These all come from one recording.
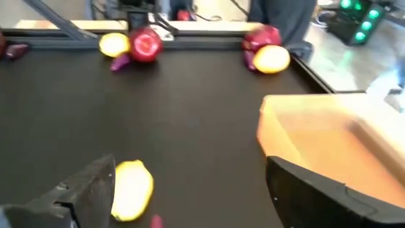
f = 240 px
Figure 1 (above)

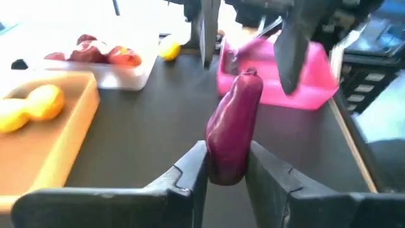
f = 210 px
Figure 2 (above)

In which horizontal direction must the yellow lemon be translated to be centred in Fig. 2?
right
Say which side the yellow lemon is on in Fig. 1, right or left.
left
